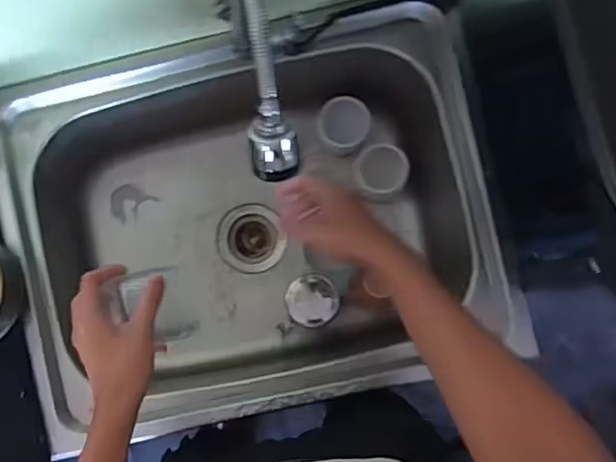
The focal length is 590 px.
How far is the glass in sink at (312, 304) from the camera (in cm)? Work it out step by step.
Edge pixels: (312, 272), (312, 329)
Actual span ≈ 8.5 cm
Span in pixels = 329 - 272 = 57 px
Distance = focal length × actual span / span in pixels = 590 × 8.5 / 57 = 88.0 cm
